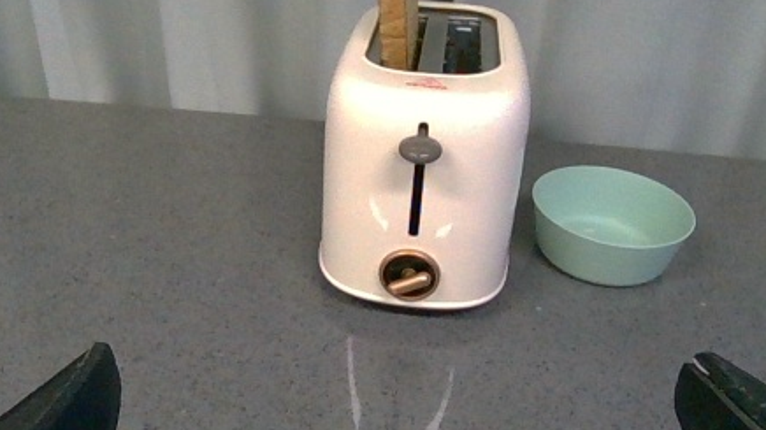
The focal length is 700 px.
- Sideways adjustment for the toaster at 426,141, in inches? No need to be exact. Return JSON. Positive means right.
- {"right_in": 2}
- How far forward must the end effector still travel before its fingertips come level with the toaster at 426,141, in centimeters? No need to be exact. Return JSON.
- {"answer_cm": 28}
